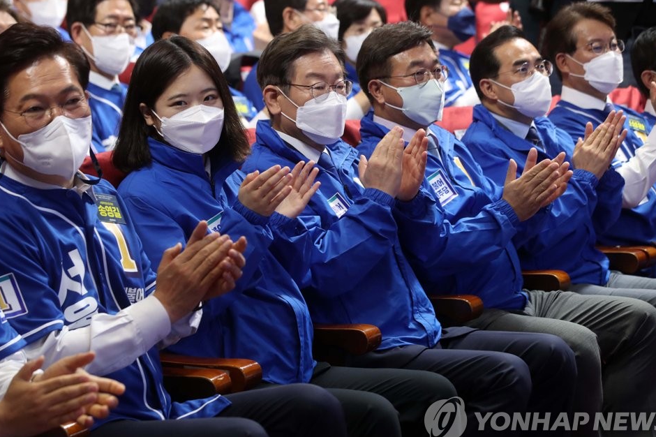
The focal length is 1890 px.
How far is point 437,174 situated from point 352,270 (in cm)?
133

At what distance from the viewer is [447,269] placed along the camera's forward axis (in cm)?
650

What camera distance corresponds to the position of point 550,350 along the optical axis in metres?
6.06

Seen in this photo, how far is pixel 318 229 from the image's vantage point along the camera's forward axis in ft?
19.3

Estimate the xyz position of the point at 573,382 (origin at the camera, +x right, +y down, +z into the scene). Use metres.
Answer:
(0.80, 0.53, 6.15)

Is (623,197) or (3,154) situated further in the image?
(623,197)

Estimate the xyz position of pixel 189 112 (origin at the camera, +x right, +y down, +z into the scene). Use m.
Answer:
(-0.40, -0.31, 5.44)

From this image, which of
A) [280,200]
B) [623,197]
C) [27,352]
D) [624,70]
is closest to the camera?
[27,352]

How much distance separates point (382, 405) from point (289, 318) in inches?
17.6

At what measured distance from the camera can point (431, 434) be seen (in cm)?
533

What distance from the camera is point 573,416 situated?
6303mm

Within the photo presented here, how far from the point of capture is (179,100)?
5.48 meters

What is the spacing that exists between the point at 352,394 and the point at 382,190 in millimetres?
854

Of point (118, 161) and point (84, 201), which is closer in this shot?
point (84, 201)

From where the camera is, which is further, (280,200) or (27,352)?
(280,200)

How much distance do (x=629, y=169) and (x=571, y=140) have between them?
585 millimetres

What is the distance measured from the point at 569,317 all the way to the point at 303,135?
1.38m

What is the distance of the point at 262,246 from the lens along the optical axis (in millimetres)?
5105

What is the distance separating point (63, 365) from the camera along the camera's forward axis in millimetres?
3495

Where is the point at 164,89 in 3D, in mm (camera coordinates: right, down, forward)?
(-477, -377, 5493)

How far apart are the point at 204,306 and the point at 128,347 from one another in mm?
877

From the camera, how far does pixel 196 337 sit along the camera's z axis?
524 cm

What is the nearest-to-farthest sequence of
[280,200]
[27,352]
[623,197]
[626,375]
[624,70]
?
[27,352], [280,200], [626,375], [623,197], [624,70]
